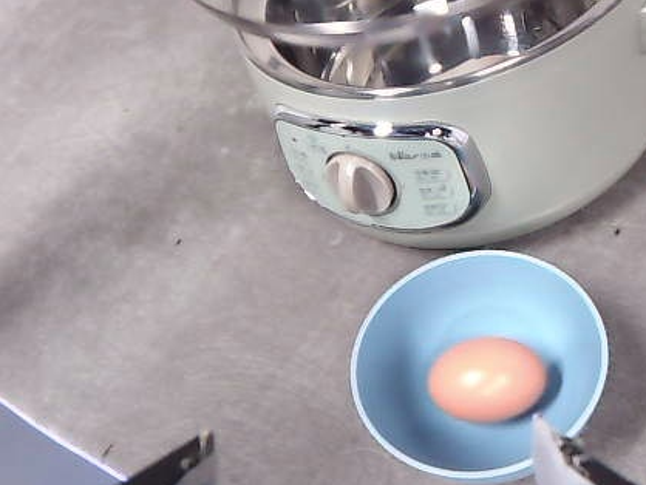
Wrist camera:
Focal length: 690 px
[request] Suppose a sheet of paper hides the photo's left half. Would most of the blue plate at (473, 294) be hidden?
A. no B. yes
[reply] A
[request] Does a rightward nudge carry the egg at (487, 379) toward the centre or away from the centre of the image?
A. away from the centre B. toward the centre
[reply] A
[request] If this photo were rotated 180 degrees, would the blue plate at (473, 294) end up right of centre?
A. no B. yes
[reply] A
[request] Turning the photo upside down by spinning it 180 degrees, on which side would the egg at (487, 379) appear, right or left?
A. left B. right
[reply] A
